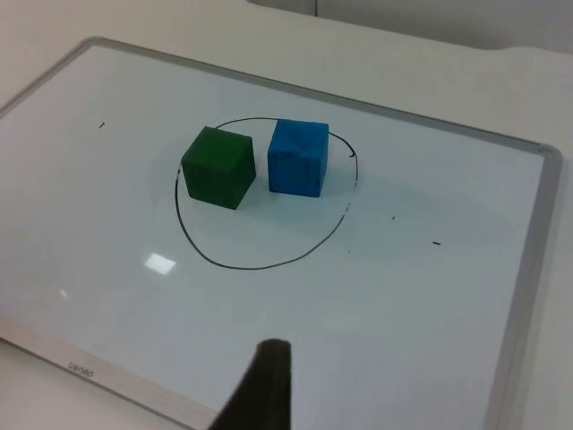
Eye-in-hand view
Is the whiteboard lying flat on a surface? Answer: Yes, the whiteboard is lying flat on a light-coloured surface.
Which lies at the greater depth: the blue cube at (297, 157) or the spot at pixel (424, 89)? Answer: the spot at pixel (424, 89)
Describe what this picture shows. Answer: A green cube and a blue cube sit near the top of a hand-drawn black circle on a whiteboard, with a blurry dark gripper part at the bottom edge.
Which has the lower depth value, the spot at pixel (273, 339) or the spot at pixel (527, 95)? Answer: the spot at pixel (273, 339)
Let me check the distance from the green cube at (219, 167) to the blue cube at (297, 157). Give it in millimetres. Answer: 68 millimetres
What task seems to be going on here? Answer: Placing cubes inside a drawn circle
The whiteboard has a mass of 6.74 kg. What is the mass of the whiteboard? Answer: 6.74 kg
